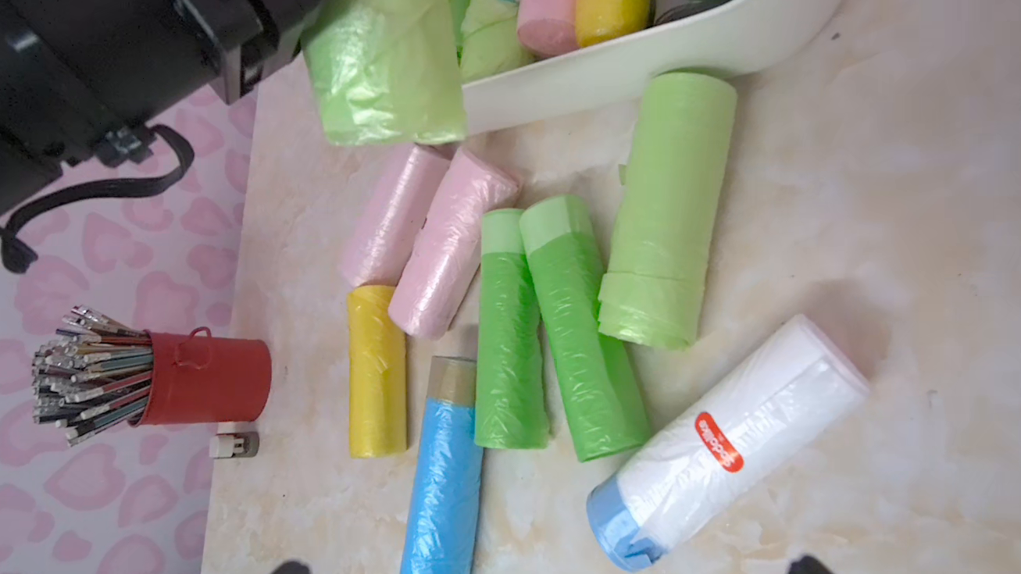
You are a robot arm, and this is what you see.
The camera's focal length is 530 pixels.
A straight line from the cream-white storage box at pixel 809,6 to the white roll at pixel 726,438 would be 19cm long.
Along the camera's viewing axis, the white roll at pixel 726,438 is 24cm out.
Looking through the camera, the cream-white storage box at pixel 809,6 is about 25cm away.
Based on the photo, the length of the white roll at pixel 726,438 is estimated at 15cm.
